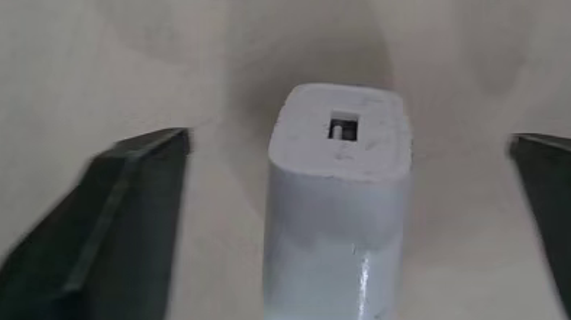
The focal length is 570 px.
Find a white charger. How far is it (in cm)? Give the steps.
Position in the image: (341, 149)
Endpoints: (266, 240), (401, 247)
Apparent size = √((401 - 266)² + (247 - 240)²) = 135 px
True size ≈ 2.3 cm
Depth = focal length · true size / apparent size = 570 · 2.3 / 135 = 9.7 cm
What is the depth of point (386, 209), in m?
0.092
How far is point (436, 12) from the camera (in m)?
0.111
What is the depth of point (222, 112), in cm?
12.5
